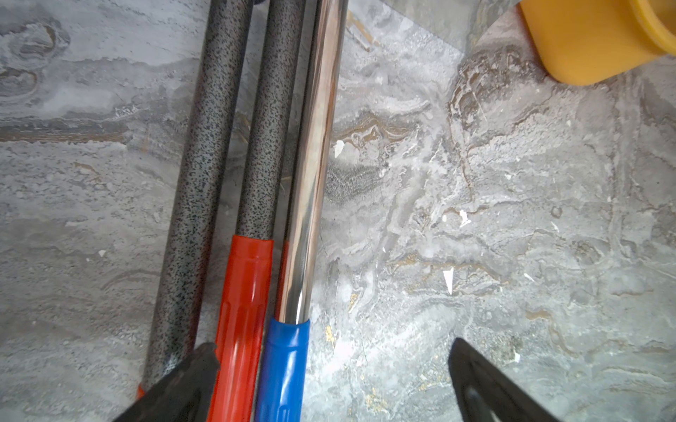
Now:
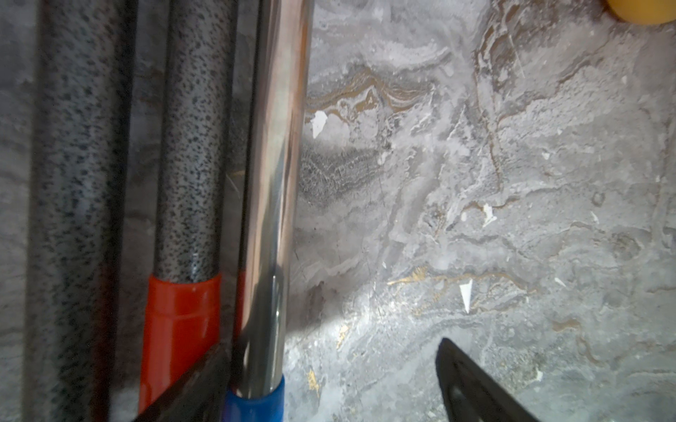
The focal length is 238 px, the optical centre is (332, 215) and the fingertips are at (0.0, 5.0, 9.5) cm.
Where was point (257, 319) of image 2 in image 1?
[296, 270]
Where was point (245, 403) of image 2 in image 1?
[285, 326]
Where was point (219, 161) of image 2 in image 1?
[279, 167]
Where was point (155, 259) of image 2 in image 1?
[238, 223]
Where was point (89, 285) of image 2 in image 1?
[203, 234]
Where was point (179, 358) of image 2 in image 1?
[247, 286]
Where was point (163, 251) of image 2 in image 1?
[245, 217]
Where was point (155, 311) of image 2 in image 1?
[235, 254]
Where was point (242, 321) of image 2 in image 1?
[286, 272]
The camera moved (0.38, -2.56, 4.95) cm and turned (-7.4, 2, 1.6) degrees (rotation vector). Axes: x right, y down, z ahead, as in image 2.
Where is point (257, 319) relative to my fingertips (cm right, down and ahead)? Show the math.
In image 1: (296, 270)
Lens distortion: small
Without the rotation = (296, 270) rotated by (7.4, -2, -1.6) degrees = (289, 240)
Shift in y = 240 − 319 = -79 px
Pixels from centre = 240 − 215 = 25 px
Depth = (focal length × move down − pixels from centre × move ahead) ÷ shift = (238 × (-2.56) − 25 × 4.95) ÷ (-79) = (-609.28 − 123.75) ÷ (-79) = -733.03 ÷ (-79) = 9.3 cm
Right of the camera ≈ -2.9 cm
Down from the camera ≈ 3.8 cm
From the fingertips = (right, down, depth) − fingertips = (-2.9, 3.8, 9.3) − (0.0, 5.0, 9.5) = (-2.9, -1.2, -0.2) cm
Would closing now pinch that exact spot? maybe
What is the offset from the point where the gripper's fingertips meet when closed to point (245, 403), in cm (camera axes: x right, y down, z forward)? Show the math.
In image 1: (285, 326)
Lens distortion: small
Without the rotation = (285, 326) rotated by (7.4, -2, -1.6) degrees = (281, 292)
Shift in y = 292 − 403 = -111 px
Pixels from centre = 292 − 215 = 77 px
Depth = (focal length × move down − pixels from centre × move ahead) ÷ shift = (238 × (-2.56) − 77 × 4.95) ÷ (-111) = (-609.28 − 381.15) ÷ (-111) = -990.43 ÷ (-111) = 8.9 cm
Right of the camera ≈ -3.2 cm
Down from the camera ≈ 6.6 cm
From the fingertips = (right, down, depth) − fingertips = (-3.2, 6.6, 8.9) − (0.0, 5.0, 9.5) = (-3.2, 1.6, -0.6) cm
Would closing now pinch that exact spot? maybe
